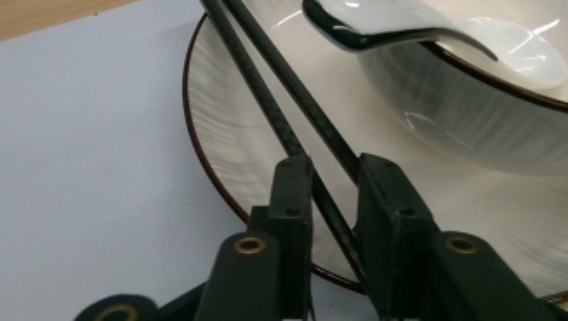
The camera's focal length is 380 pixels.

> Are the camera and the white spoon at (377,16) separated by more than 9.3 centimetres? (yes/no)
No.
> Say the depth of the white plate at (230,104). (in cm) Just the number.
15.3
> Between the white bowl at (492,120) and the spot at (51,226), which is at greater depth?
spot at (51,226)
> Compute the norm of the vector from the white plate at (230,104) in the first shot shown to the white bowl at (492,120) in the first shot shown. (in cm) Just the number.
9.7
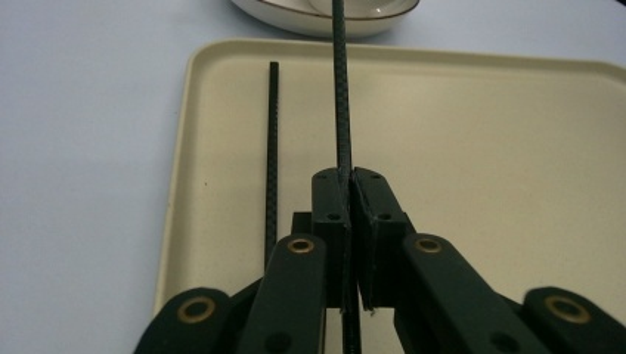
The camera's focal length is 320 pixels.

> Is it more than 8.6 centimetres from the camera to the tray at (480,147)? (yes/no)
Yes.
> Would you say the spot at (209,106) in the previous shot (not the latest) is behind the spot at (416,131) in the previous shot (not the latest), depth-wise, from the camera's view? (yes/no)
Yes.
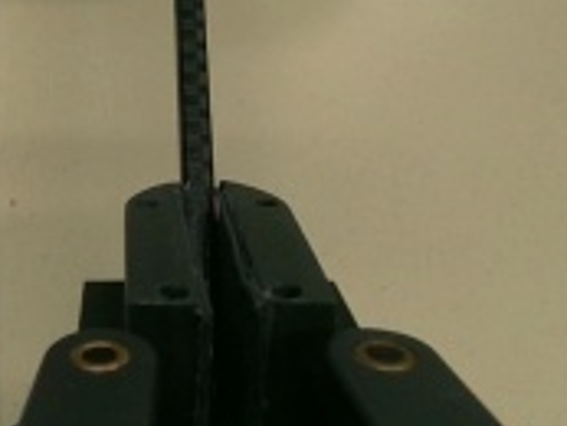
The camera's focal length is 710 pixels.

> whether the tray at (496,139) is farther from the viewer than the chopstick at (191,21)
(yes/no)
Yes.
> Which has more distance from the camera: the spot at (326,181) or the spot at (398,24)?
spot at (398,24)
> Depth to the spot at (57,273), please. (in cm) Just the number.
13.7
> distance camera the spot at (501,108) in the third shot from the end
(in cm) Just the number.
8.5
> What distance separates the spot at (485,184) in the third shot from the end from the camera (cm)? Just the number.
14.0
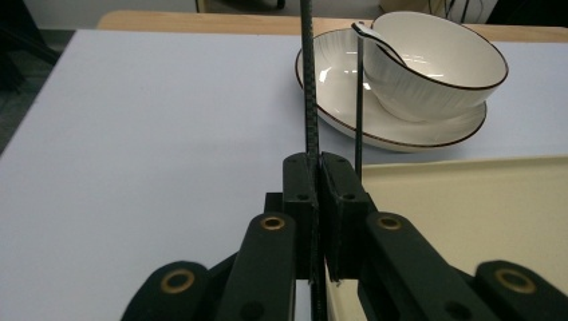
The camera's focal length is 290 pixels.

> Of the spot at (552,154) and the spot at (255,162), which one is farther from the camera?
spot at (552,154)
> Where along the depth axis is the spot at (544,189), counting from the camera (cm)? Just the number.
24.6
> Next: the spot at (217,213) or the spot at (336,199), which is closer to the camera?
spot at (336,199)
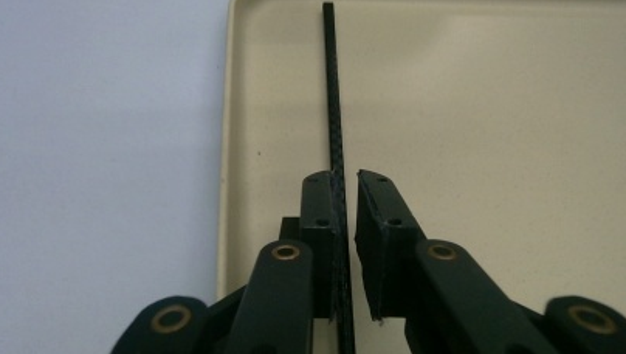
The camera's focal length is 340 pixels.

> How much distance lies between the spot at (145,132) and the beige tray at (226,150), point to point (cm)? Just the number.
4.5
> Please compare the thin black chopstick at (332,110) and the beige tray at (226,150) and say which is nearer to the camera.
beige tray
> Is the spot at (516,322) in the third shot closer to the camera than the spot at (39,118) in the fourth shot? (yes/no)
Yes.
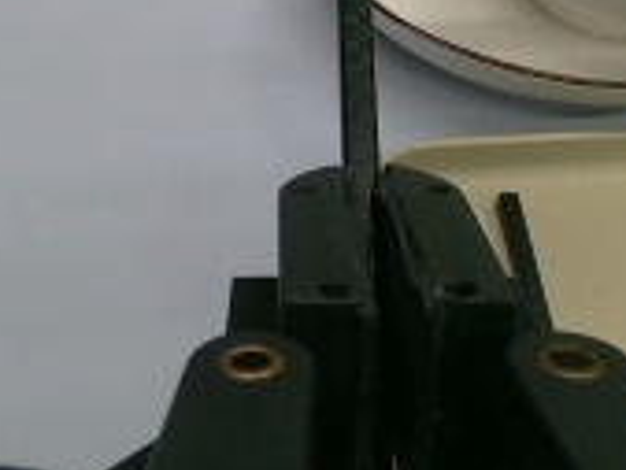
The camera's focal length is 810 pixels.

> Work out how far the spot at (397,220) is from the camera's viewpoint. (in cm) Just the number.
9.2
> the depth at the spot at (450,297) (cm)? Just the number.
7.6
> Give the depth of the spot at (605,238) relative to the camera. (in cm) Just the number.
24.6
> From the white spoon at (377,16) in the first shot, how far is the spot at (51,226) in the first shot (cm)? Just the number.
14.3
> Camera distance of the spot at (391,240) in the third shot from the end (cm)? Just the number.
6.4
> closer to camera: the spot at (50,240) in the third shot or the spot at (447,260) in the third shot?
spot at (50,240) in the third shot
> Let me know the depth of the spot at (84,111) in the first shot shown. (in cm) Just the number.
17.6
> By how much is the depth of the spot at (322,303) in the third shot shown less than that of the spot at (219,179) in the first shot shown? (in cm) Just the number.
4.3
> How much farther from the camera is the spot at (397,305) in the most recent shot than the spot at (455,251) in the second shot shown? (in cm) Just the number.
2.0
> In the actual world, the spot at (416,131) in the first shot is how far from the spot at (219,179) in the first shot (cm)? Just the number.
6.3
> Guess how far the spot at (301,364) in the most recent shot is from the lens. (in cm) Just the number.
6.9
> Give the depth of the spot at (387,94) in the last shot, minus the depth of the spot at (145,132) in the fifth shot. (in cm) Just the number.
13.9
